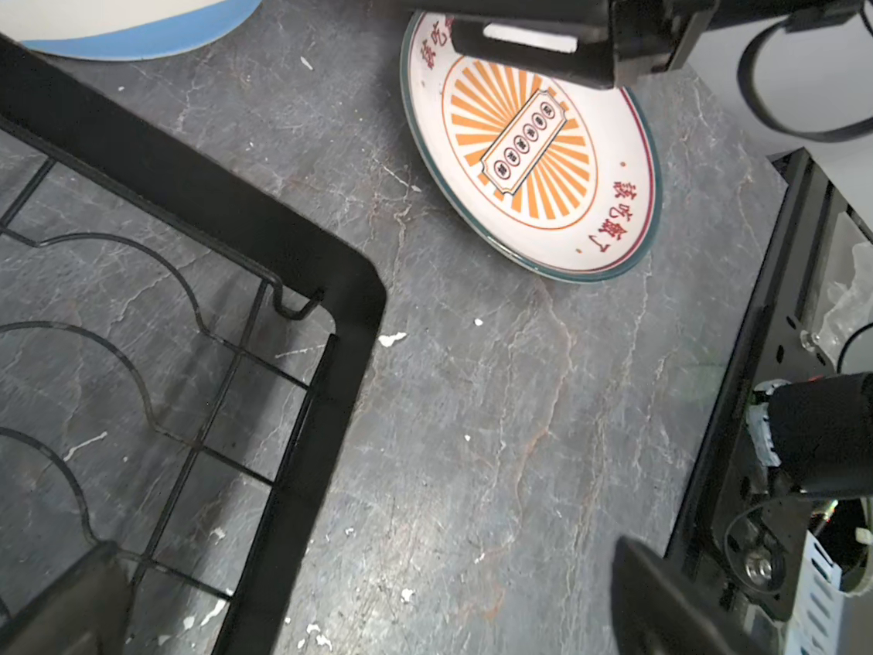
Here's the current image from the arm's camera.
how far in front of the tool tip is the dish rack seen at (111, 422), along the approach Answer: Along the gripper's pointing direction, the dish rack lies ahead of the fingertips by 3.3 in.
By how much, and which way, is the dish rack off to the side of the gripper? Answer: The left/right displacement of the dish rack relative to the tool tip is 3.8 in to the left.
